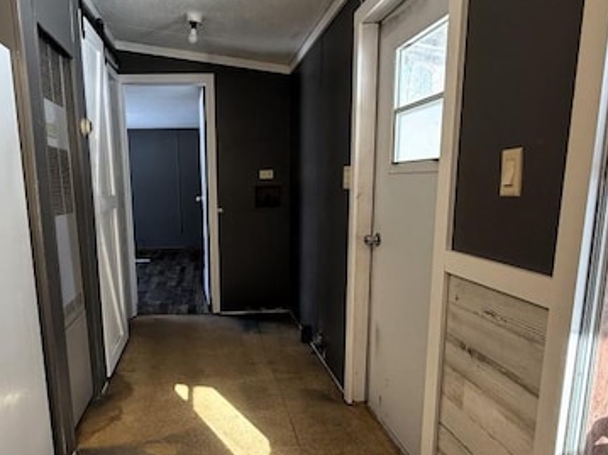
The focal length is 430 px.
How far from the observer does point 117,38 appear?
340 centimetres

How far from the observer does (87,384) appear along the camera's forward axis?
212 cm

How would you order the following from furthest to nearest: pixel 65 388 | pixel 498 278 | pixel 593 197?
pixel 65 388
pixel 498 278
pixel 593 197

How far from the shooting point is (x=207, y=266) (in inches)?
166

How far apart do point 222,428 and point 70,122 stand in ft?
5.73

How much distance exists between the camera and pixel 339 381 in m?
2.62

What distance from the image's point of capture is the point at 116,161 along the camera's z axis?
10.6 ft

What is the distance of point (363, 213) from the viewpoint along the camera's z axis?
7.69ft

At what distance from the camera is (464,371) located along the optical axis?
1.40 metres

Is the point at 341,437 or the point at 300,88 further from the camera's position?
the point at 300,88

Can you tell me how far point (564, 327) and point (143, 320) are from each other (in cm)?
338

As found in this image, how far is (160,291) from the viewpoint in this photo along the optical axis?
184 inches

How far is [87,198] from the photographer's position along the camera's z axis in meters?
2.22

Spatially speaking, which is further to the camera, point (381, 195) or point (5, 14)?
point (381, 195)

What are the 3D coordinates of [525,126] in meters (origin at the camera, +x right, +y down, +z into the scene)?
(0.51, -0.23, 1.18)

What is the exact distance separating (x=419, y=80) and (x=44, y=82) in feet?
5.27

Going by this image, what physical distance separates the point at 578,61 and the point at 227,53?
3.09m

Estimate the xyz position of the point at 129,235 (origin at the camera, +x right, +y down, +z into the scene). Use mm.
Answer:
(-1570, 81, 3662)

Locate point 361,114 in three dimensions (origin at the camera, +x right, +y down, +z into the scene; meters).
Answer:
(0.25, -0.55, 2.30)

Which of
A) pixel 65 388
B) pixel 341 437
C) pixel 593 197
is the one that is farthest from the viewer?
pixel 341 437

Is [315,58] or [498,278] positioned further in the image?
[315,58]

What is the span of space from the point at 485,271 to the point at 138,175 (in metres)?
6.60

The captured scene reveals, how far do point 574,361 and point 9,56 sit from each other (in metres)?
1.86
